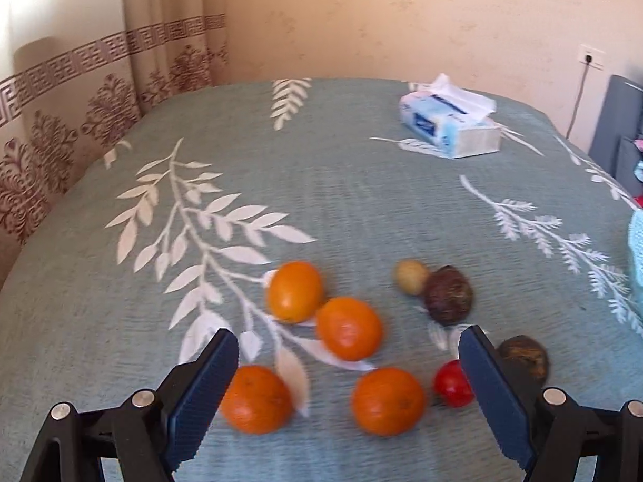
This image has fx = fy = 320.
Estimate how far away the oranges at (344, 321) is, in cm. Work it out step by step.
Actual size ≈ 4.2 cm
Endpoints: (325, 301), (373, 353)
Size in the image = sqrt((373 - 325)^2 + (353 - 301)^2) = 71 px
Distance from the camera = focal length * actual size / size in the image = 320 * 4.2 / 71 = 18.9 cm
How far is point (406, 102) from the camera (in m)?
0.431
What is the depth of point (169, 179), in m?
0.320
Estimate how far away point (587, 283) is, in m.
0.245
